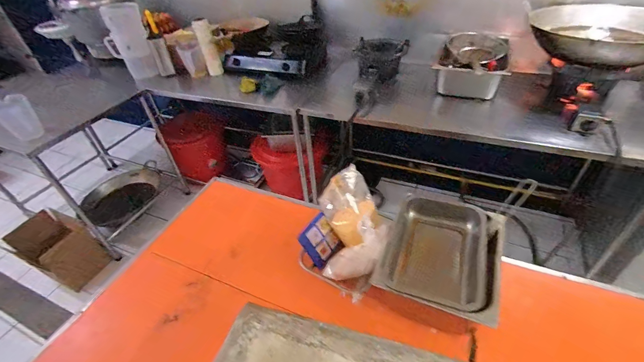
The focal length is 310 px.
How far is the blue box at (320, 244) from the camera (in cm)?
90.9
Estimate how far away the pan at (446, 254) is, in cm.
81.4
